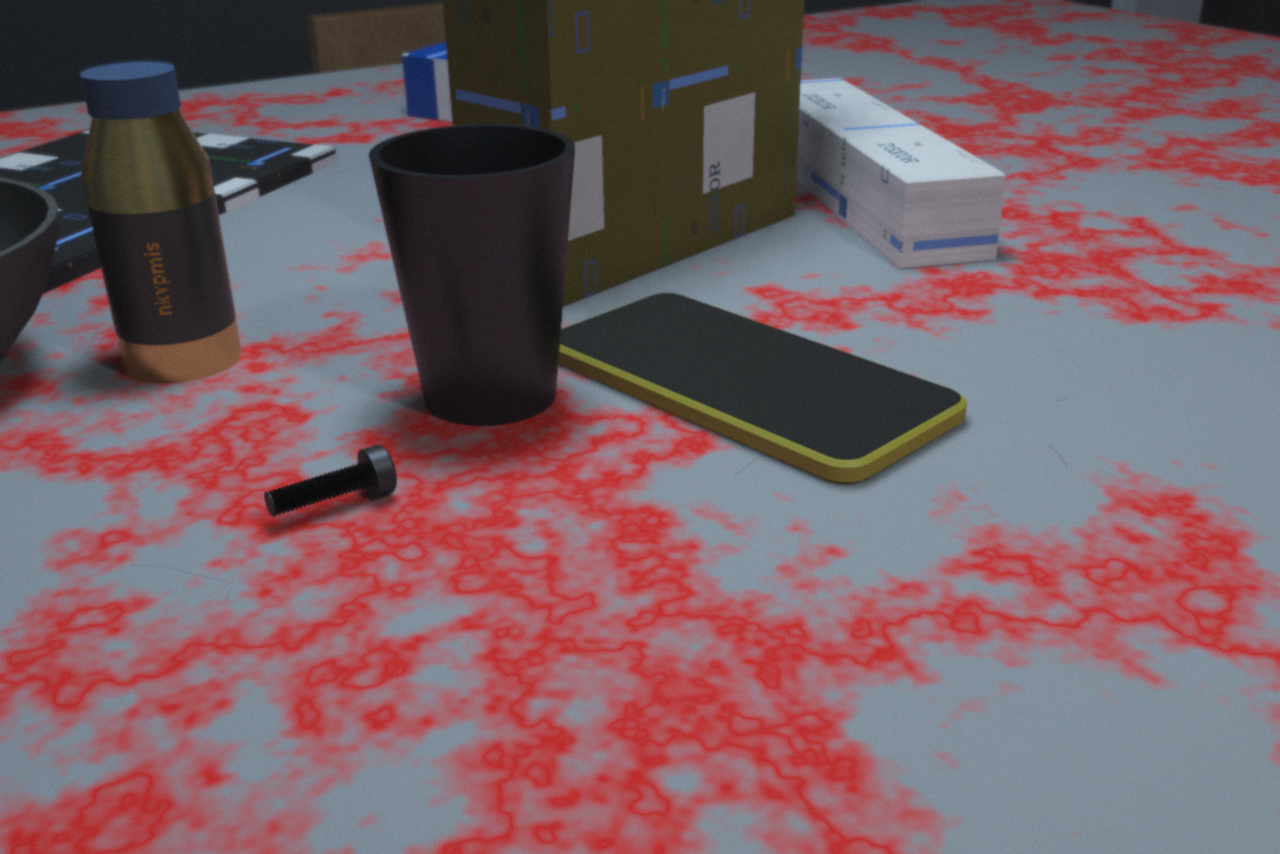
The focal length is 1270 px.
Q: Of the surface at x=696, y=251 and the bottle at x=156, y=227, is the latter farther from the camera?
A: no
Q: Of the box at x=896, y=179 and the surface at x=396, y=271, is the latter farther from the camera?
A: no
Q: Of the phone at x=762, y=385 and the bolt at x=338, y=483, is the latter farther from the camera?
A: no
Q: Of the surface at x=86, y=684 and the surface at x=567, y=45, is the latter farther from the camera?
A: yes
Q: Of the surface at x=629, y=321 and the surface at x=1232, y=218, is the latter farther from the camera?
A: yes
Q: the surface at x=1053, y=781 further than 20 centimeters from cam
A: yes
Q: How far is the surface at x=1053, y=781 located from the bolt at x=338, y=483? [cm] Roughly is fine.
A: 21 centimeters
